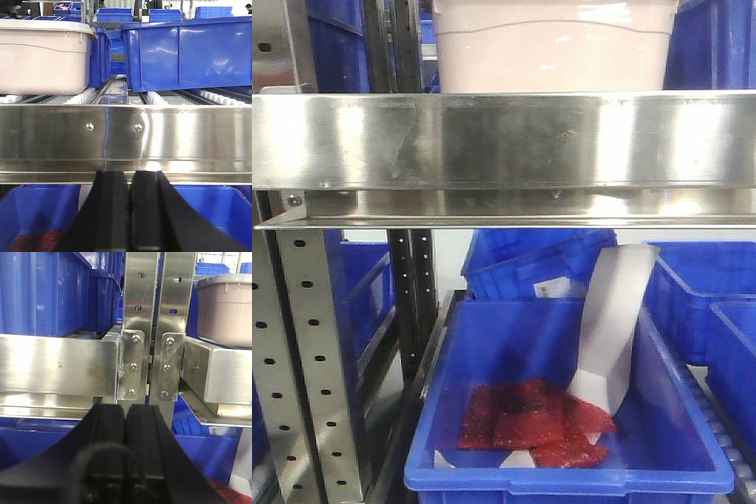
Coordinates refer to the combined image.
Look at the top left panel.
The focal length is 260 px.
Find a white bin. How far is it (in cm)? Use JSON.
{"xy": [24, 55], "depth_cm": 52.3}
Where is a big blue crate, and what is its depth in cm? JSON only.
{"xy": [205, 52], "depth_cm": 65.6}
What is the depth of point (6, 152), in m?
0.32
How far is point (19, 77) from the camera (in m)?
0.54
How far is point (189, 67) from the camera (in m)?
0.67
